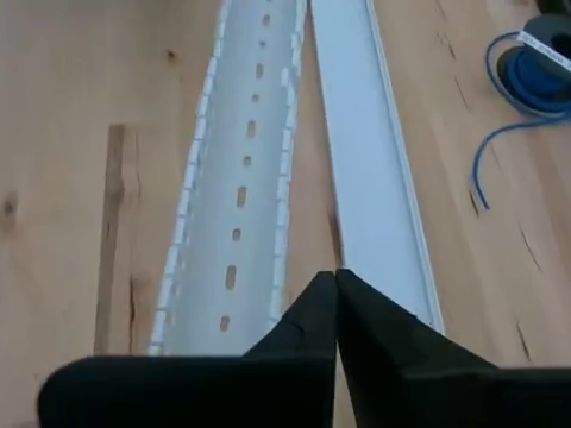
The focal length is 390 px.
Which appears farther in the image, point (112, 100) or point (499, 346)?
point (112, 100)

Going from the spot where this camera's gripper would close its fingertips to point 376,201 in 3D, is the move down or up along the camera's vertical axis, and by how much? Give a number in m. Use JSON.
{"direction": "up", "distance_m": 0.027}

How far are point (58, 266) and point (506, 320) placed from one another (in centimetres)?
25.7

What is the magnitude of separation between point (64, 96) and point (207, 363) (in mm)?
271

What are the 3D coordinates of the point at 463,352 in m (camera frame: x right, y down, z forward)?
(0.029, 0.023, 0.062)

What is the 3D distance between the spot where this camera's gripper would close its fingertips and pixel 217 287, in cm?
11.9

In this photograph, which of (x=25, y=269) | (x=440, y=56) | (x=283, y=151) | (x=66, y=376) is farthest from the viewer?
(x=440, y=56)

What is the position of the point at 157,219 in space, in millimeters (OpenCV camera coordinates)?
(-74, 3, 227)

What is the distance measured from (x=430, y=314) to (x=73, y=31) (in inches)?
11.96

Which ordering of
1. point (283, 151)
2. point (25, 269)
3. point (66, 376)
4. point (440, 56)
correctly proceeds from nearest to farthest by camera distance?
point (66, 376) → point (25, 269) → point (283, 151) → point (440, 56)

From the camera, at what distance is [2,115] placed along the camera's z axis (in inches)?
9.54

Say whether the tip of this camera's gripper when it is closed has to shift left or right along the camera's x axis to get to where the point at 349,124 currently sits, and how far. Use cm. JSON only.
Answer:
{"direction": "right", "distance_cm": 3.1}

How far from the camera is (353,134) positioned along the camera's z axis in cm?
26.5

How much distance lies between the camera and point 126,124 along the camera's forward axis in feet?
0.818

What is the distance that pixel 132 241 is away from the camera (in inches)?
8.67

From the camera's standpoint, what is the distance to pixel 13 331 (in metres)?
0.196

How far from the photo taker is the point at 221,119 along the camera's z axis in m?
0.258

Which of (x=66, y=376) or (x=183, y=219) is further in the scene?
(x=183, y=219)

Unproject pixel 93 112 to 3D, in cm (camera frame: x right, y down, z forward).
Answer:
(-12.3, -6.5, 25.0)

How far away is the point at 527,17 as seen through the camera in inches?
13.31

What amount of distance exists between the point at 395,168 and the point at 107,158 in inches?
7.27

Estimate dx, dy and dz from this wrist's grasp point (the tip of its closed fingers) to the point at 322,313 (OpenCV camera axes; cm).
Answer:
(-0.7, 0.1, -3.3)

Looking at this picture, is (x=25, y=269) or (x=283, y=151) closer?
(x=25, y=269)

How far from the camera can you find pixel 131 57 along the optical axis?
270 mm

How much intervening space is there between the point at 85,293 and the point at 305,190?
0.449ft

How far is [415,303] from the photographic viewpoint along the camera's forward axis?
0.223 m

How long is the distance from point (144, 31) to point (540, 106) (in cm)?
30.6
